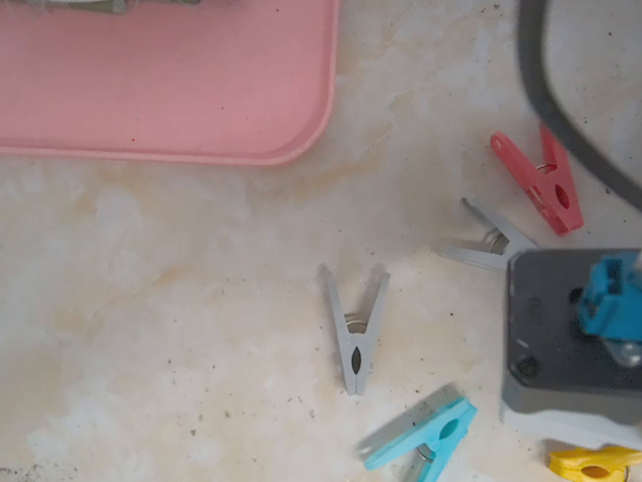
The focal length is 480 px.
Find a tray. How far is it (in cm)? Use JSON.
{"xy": [209, 81], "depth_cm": 24.6}
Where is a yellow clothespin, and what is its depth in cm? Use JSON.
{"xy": [587, 468], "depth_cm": 21.4}
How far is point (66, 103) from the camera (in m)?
0.252
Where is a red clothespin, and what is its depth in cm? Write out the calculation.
Position in the image: (545, 181)
Edge pixels: (524, 190), (568, 158)
Apparent size = √((568 − 524)² + (190 − 158)²) = 54 px
True size ≈ 2.5 cm
Depth = focal length × true size ÷ apparent size = 480 × 2.5 ÷ 54 = 22.2 cm
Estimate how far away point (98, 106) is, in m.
0.250
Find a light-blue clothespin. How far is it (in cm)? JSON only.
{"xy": [441, 429], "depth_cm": 21.4}
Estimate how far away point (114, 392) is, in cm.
23.9
